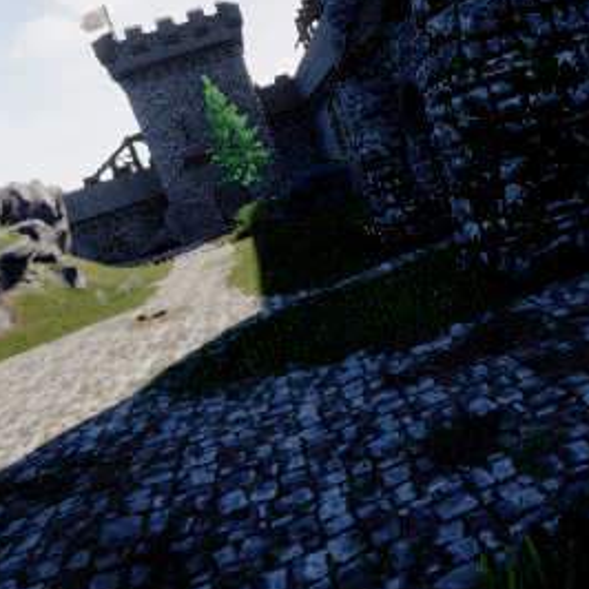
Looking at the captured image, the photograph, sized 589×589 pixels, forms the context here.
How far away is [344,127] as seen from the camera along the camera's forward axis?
49.2 meters

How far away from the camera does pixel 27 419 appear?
1313 cm

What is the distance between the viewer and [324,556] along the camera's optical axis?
5831mm

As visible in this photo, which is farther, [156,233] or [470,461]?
[156,233]

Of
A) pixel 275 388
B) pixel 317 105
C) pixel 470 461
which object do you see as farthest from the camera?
pixel 317 105

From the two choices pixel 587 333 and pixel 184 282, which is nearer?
pixel 587 333

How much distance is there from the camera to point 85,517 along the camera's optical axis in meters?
7.94

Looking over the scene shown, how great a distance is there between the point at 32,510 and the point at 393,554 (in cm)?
507

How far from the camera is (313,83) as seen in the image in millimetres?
52688

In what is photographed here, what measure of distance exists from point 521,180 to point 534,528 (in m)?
7.86

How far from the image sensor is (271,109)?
64.4 meters

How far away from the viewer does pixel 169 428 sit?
10.6 m

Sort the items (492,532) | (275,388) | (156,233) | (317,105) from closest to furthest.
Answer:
(492,532) < (275,388) < (156,233) < (317,105)

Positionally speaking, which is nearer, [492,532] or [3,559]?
[492,532]

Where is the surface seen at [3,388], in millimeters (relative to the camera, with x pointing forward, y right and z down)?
(17264, -6334, 2144)

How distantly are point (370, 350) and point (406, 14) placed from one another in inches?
286

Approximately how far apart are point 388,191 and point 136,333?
25.8ft

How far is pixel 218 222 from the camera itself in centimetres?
6297

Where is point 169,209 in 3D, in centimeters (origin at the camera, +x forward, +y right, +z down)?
(6280, -1000, -712)

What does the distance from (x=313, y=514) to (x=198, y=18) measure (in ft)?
193

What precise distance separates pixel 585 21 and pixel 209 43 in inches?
2092

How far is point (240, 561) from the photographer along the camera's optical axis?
6.30m

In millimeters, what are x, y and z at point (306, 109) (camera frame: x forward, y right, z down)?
(63728, 1507, -16284)
